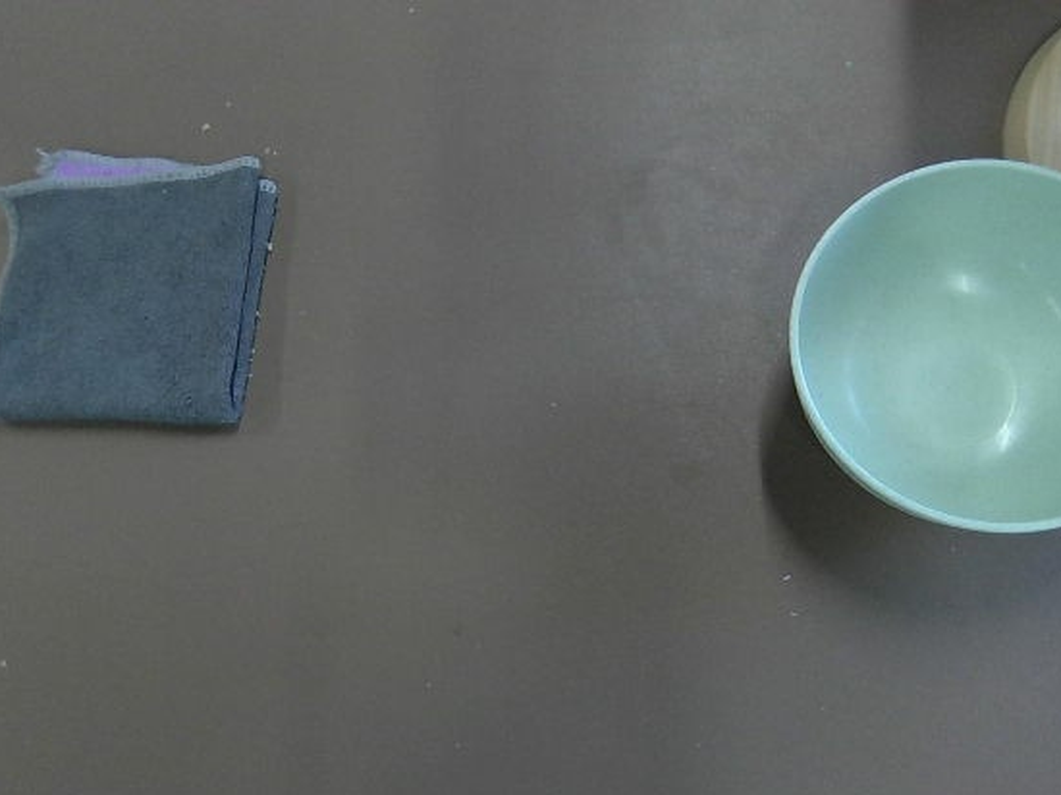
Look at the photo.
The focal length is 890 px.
- If the robot shifts sideways to the camera's left, does it go away from or toward the green bowl at x=977, y=317?
- away from
- If you covered the half of the photo that doesn't show the grey cloth at x=124, y=317, which half would stay visible, right or left?
- left
